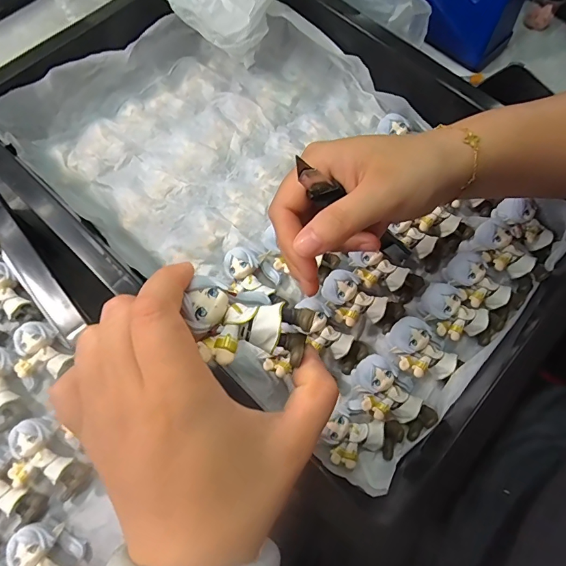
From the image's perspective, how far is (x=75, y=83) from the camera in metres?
0.363

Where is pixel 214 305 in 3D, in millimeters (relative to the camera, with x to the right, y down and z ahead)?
(-29, 9, 173)

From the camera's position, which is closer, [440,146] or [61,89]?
[440,146]

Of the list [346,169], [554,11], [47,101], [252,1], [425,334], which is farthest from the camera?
[554,11]

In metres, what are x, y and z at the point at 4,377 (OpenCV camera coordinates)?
(-0.211, 0.072, 0.319)

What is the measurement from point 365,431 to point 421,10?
15.50 inches

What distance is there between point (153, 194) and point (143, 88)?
0.120 meters

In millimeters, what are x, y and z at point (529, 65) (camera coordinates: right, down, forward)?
(273, -240, 424)

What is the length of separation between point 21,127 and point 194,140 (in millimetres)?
142

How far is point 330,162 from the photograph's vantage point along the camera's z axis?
20.0cm

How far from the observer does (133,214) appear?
0.350m

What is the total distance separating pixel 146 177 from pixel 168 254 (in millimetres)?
80

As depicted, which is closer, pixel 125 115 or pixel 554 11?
pixel 125 115

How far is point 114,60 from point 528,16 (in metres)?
0.470

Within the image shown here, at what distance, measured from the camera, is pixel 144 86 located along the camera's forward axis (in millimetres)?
396

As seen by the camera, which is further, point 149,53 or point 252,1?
point 149,53

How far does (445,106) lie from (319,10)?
145 mm

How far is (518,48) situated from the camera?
43.8 cm

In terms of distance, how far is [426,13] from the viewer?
38.7 cm

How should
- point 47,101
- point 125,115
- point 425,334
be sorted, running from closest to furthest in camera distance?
point 425,334, point 47,101, point 125,115

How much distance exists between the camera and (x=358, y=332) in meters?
0.315

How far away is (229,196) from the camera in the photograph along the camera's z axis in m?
0.353

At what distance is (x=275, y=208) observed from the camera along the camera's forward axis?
8.06 inches
